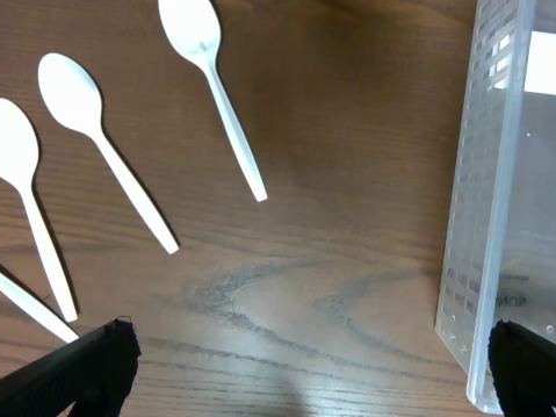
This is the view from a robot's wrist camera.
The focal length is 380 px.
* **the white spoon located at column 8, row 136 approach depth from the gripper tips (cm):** 19.3
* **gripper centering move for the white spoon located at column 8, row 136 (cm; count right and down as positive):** (-21.7, 0.0)
